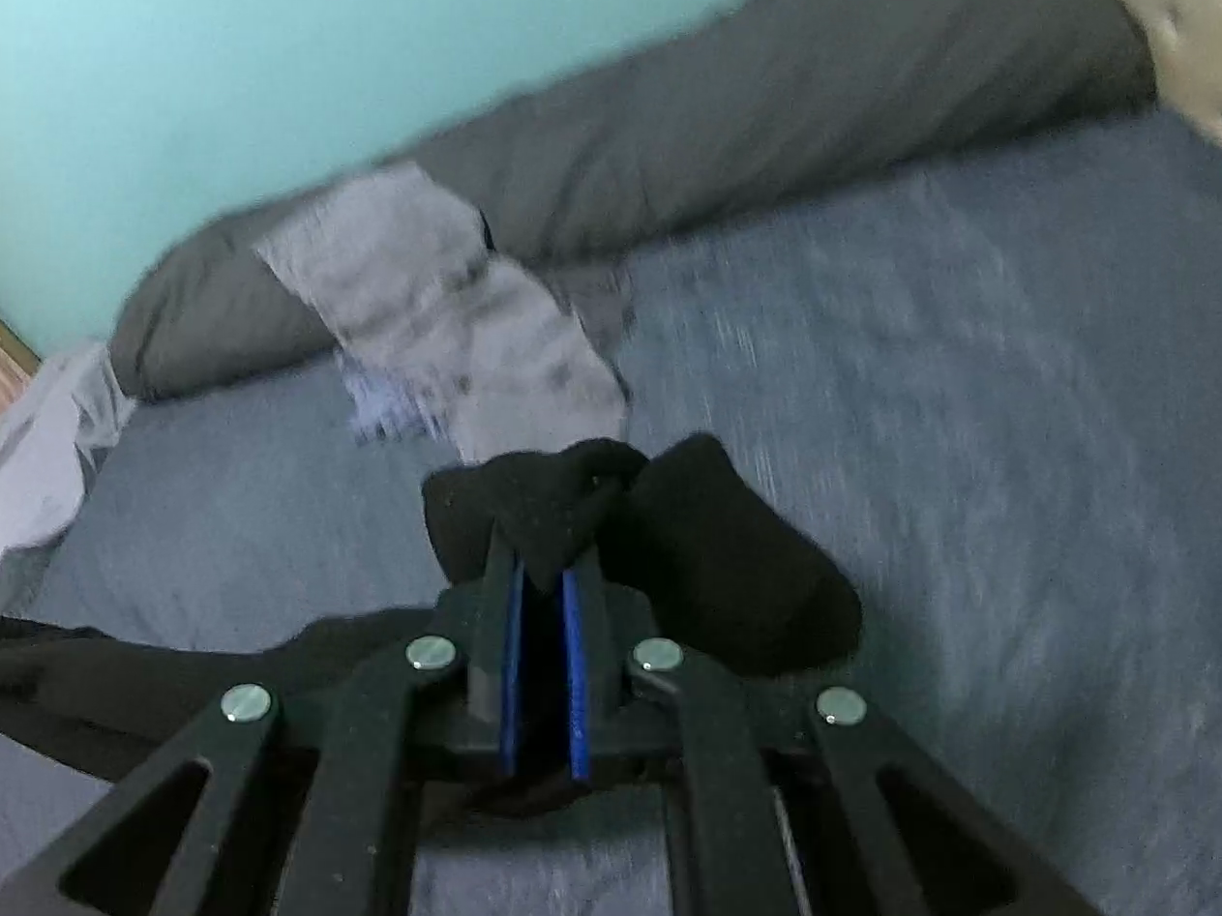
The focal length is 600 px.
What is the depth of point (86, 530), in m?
0.859
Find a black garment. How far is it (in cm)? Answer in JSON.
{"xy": [732, 579], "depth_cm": 13.8}
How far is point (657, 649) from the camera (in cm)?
7.9
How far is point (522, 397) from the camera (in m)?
0.592
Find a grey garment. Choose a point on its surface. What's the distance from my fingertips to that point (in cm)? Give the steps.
Where the fingertips would meet: pixel (544, 548), depth ≈ 12.9 cm
Grey garment: pixel (394, 261), depth ≈ 71.0 cm
Ahead = object depth - fingertip depth = 71.0 - 12.9 = 58.1 cm
Right of the fingertips ≈ -18.1 cm
Down from the fingertips ≈ -18.9 cm
Straight-line distance = √(ahead² + right² + down²) = √(58.1² + (-18.1)² + (-18.9)²) = 63.7 cm
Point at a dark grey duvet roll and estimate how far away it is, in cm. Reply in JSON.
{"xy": [909, 51], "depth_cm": 49.3}
